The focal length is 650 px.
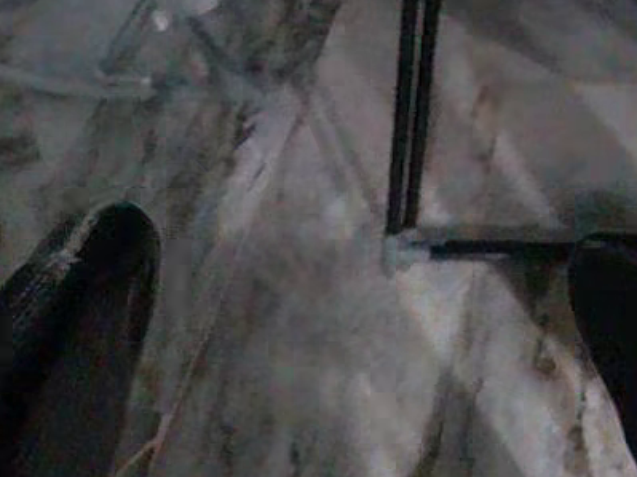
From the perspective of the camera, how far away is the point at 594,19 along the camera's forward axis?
3.235 feet

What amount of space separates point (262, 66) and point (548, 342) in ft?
1.80

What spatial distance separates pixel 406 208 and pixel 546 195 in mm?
232

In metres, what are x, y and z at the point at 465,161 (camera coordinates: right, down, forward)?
(0.196, -0.103, 0.856)

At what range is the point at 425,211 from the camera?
2.691ft

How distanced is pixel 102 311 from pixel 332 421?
2.113 ft

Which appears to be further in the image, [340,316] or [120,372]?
[340,316]

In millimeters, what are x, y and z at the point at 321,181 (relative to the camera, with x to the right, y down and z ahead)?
(4, -76, 844)

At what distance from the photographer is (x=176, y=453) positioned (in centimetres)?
67.5

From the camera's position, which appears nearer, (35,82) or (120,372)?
(120,372)

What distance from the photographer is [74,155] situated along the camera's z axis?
86.9 cm

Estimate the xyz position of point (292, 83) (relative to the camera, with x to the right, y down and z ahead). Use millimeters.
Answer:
(-37, -225, 927)

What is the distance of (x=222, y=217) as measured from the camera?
818mm

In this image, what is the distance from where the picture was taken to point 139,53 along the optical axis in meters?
0.95

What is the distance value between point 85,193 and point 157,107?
0.16 meters

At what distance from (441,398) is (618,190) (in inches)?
14.70

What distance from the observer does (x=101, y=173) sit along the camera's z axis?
854 millimetres

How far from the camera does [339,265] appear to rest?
78.2 cm

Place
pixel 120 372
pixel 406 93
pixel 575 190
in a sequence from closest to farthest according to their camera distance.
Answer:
pixel 120 372
pixel 406 93
pixel 575 190

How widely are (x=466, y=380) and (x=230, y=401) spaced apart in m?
0.26

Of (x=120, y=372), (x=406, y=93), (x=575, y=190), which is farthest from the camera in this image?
(x=575, y=190)

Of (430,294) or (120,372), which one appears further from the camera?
(430,294)

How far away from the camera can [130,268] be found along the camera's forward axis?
0.08m
